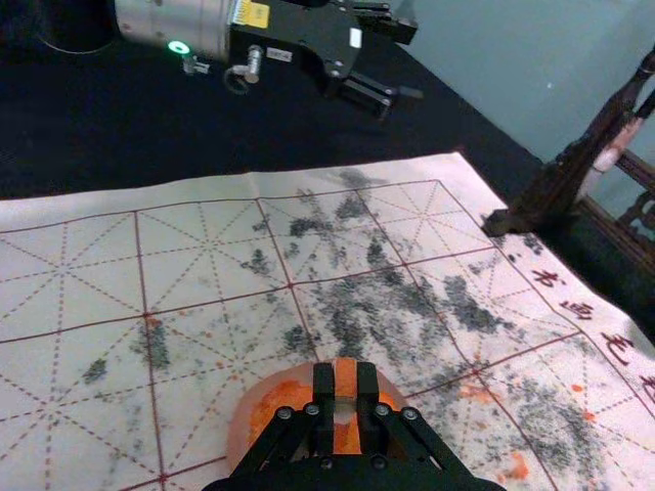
the dish at [244, 429] range from camera = 20.5 cm
depth at the point at [487, 437] = 23.6 cm
the point at [92, 431] camera range = 20.9 cm
depth of the point at [386, 30] = 33.6 cm
range to the point at [631, 288] = 34.7 cm
estimated depth of the point at [151, 364] = 23.9 cm
